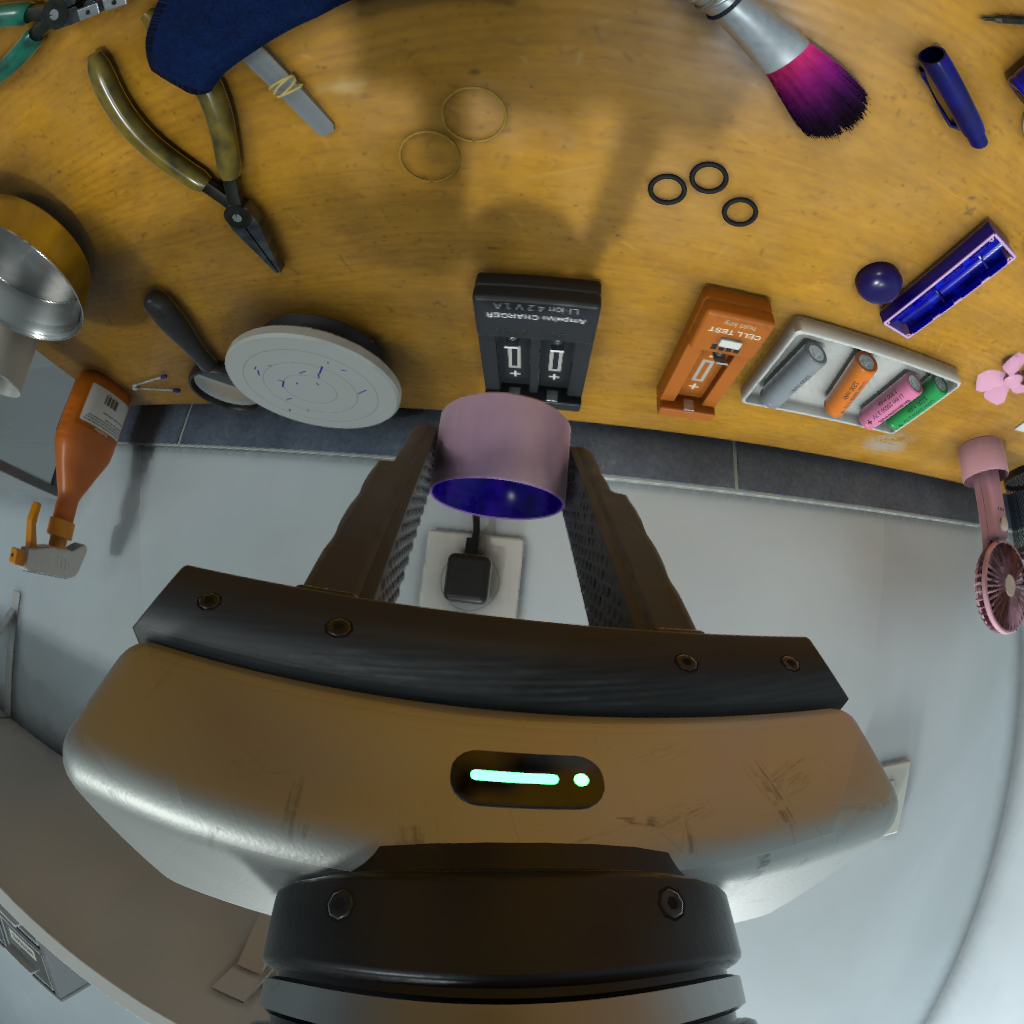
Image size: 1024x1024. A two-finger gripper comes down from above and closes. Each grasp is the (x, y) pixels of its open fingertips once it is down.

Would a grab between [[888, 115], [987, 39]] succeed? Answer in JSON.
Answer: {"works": true}

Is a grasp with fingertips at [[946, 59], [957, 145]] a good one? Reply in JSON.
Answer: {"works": false, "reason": "finger_hits_object"}

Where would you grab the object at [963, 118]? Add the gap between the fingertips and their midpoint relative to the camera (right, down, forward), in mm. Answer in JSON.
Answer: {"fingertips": [[916, 115], [981, 81]], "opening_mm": 39, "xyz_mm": [173, -163, 74]}

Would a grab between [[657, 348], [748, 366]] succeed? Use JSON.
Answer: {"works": true}

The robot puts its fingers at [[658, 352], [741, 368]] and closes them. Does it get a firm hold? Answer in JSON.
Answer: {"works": true}

